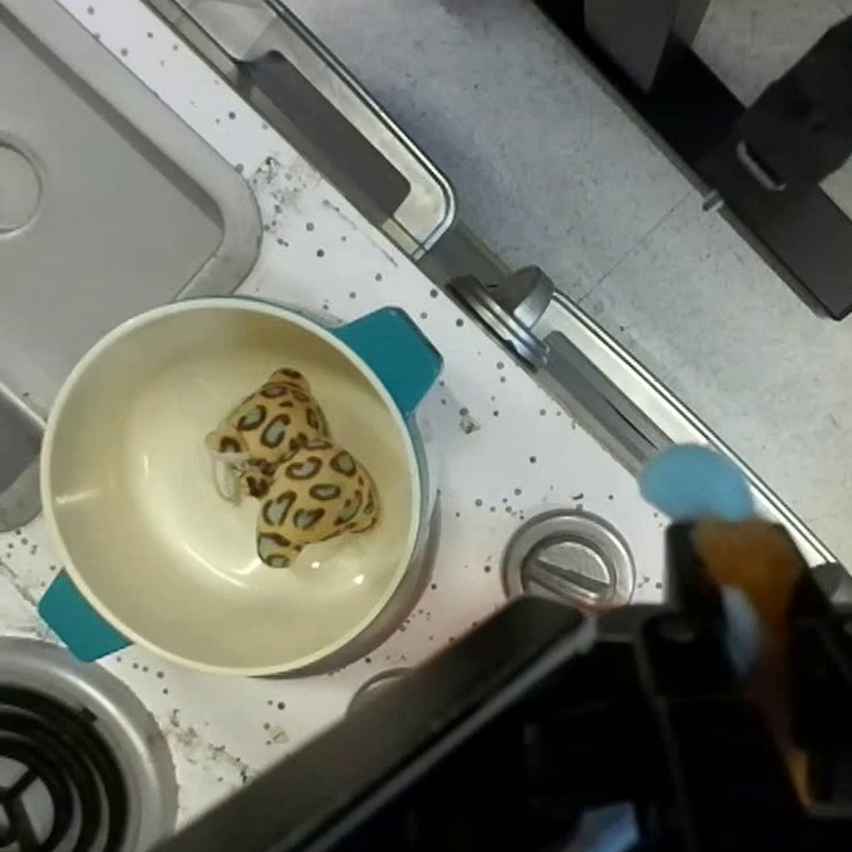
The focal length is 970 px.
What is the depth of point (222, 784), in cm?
42.0
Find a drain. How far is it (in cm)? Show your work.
Position in the image: (568, 553)
Edge pixels: (506, 547), (633, 567)
Size in the image = sqrt((633 - 506)^2 + (567 - 547)^2) = 129 px
Real size: about 5.1 cm
Depth = focal length * real size / size in the image = 970 * 5.1 / 129 = 38.3 cm
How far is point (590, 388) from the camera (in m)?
0.418
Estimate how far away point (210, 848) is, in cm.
8.5
